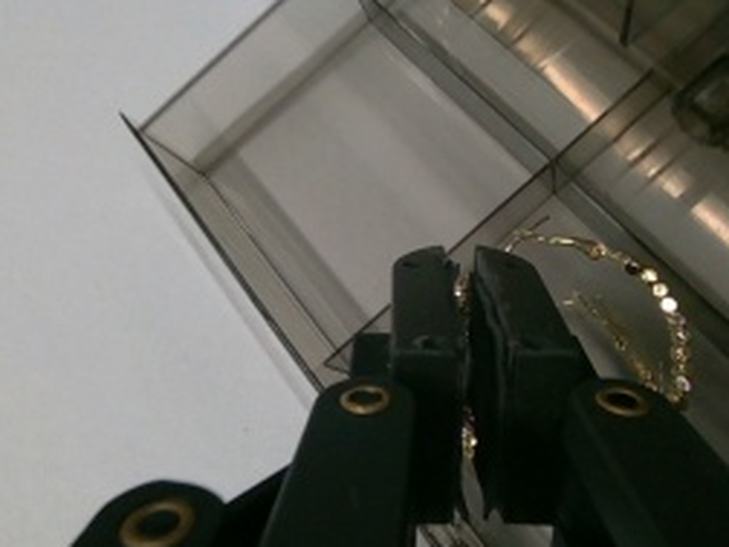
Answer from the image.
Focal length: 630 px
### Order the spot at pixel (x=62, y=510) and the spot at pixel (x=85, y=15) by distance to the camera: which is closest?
the spot at pixel (x=62, y=510)

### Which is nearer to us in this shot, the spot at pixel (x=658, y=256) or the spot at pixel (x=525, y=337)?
the spot at pixel (x=525, y=337)

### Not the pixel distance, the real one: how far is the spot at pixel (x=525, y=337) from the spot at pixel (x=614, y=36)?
4.4 inches

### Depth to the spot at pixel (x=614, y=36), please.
6.0 inches

